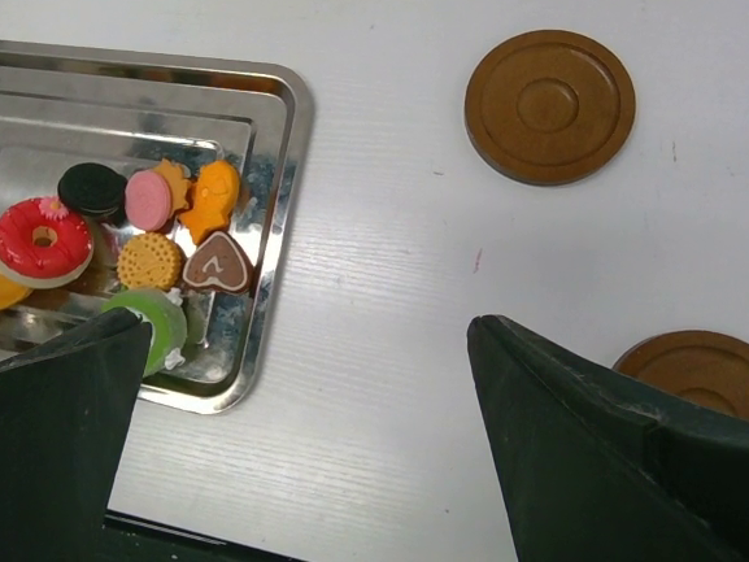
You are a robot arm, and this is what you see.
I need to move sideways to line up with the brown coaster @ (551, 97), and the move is 162 mm right.
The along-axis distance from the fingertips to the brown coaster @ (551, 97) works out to 239 mm.
